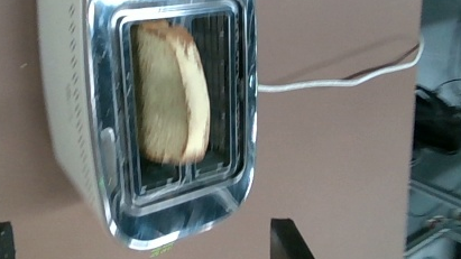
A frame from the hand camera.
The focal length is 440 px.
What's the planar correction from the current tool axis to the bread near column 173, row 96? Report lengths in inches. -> Right by 0.5 inches and up by 0.9 inches.
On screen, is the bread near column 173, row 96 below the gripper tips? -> No.
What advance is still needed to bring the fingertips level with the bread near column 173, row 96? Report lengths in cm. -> Approximately 14.7 centimeters.
